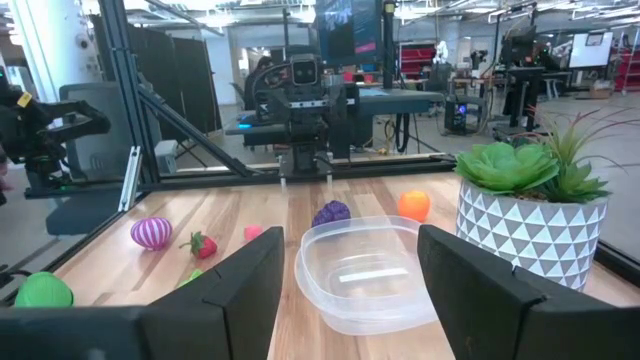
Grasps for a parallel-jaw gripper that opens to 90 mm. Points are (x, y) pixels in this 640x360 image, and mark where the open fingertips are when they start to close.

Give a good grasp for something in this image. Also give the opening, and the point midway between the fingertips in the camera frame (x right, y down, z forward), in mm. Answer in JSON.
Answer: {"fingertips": [[182, 251], [224, 250]], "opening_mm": 62, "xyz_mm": [-170, 100, 471]}

